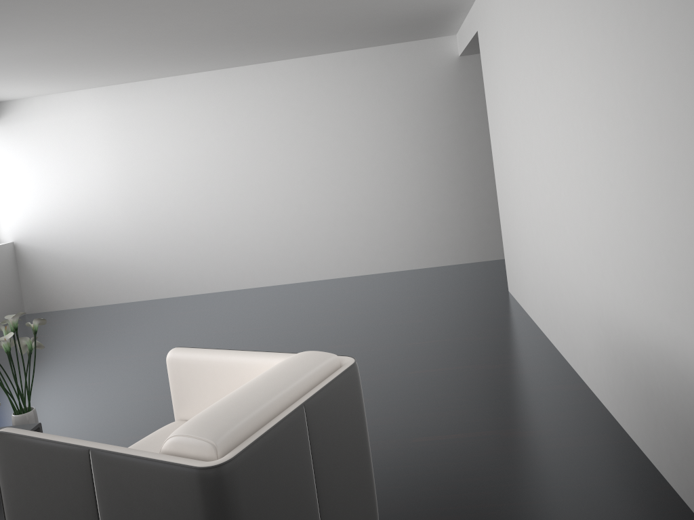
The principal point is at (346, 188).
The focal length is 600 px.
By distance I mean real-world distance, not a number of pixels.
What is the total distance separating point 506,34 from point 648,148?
2.15 meters

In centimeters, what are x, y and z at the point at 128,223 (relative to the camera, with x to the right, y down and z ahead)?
(-252, 41, 687)

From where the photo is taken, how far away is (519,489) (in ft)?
7.45

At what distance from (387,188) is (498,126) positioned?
214cm

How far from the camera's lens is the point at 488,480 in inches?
93.0

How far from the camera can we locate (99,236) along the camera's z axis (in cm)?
691

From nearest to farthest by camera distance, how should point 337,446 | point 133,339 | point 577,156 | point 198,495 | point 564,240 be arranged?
point 198,495, point 337,446, point 577,156, point 564,240, point 133,339

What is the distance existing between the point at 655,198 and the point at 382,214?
185 inches

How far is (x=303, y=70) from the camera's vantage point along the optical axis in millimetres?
6617

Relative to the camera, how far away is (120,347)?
5.05 metres

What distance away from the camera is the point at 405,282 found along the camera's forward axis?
6.09 m

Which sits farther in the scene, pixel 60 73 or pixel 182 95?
pixel 182 95

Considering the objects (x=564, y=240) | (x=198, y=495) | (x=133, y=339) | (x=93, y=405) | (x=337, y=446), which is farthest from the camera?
(x=133, y=339)

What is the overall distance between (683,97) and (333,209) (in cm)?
511

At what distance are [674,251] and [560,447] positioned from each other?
1.11 m

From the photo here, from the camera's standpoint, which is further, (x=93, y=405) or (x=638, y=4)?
(x=93, y=405)

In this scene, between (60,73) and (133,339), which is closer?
(133,339)

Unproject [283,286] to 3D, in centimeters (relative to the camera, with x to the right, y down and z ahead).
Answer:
(-71, 110, 670)

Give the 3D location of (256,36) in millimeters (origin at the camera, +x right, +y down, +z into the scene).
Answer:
(-796, -1341, 5250)

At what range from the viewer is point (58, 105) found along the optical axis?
685 cm

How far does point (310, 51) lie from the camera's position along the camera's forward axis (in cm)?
634

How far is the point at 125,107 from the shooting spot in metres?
6.79

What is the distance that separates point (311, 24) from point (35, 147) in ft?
12.8
